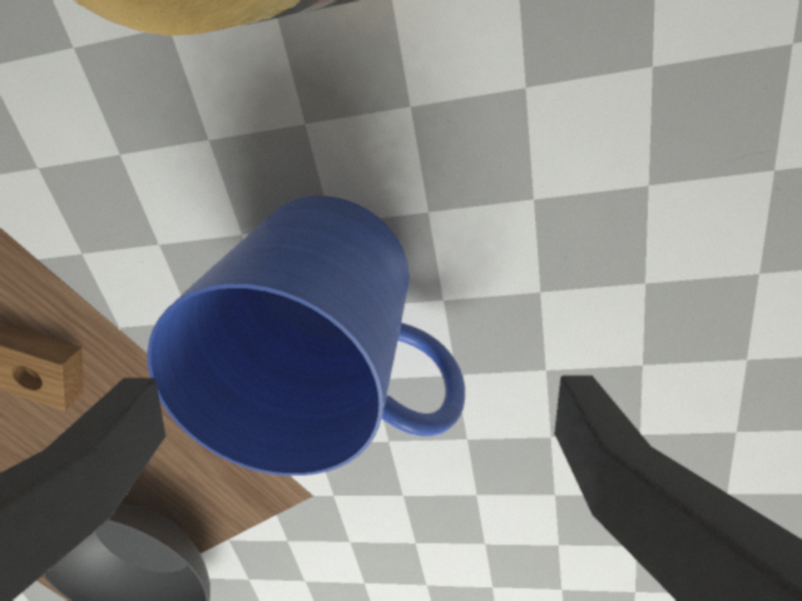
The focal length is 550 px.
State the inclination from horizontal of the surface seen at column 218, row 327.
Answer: 88°
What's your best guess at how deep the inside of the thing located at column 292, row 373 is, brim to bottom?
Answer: 9.5 centimetres
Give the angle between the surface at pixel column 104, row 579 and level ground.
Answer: 45°
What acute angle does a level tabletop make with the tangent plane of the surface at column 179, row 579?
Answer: 36°
